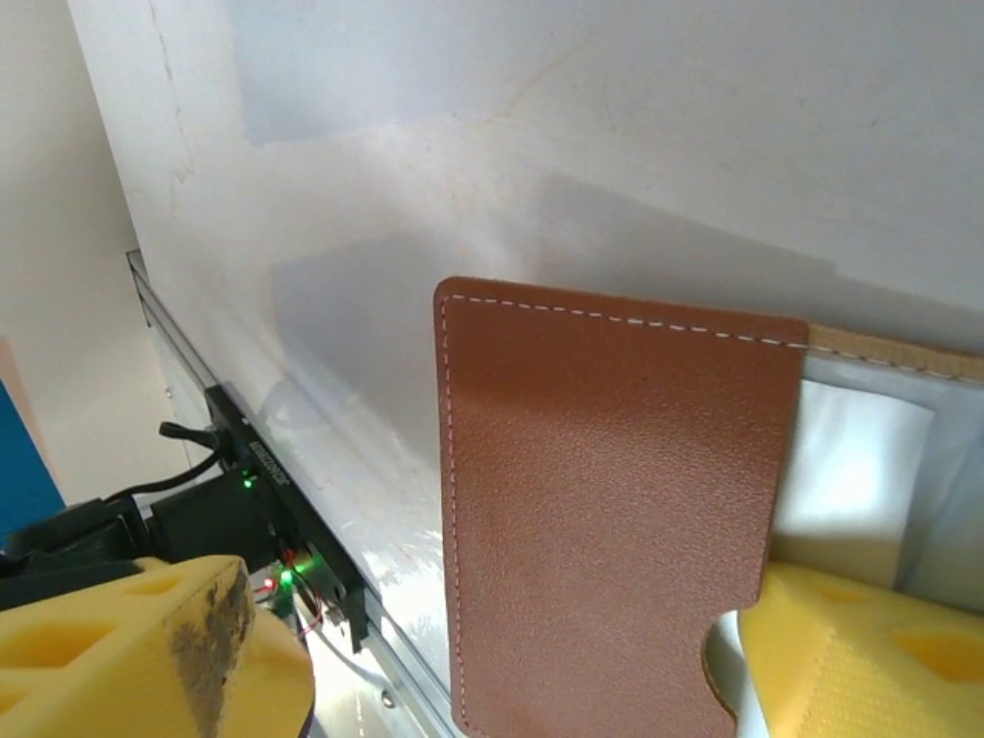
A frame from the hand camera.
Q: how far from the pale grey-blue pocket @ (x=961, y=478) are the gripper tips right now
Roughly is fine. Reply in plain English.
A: Distance from the fingertips to the pale grey-blue pocket @ (x=961, y=478): 63 millimeters.
